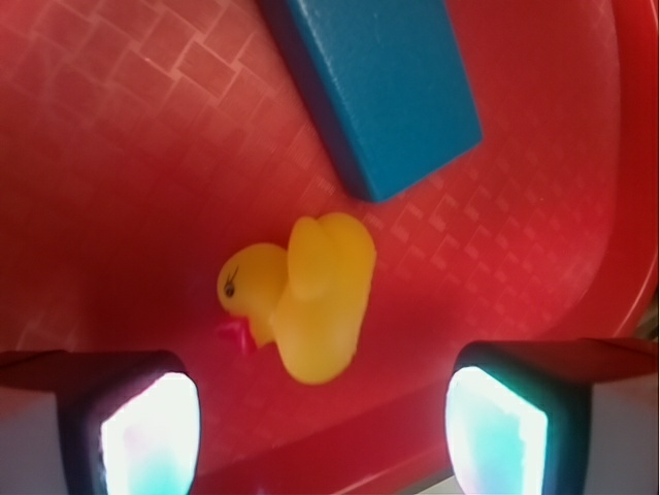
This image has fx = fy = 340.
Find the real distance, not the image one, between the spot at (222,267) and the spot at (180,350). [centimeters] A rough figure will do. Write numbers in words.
two centimetres

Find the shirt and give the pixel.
shirt not found

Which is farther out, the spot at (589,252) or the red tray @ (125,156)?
the spot at (589,252)

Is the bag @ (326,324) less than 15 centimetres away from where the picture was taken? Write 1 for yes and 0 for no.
not in this picture

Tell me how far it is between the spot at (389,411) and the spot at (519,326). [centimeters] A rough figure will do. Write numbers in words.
five centimetres

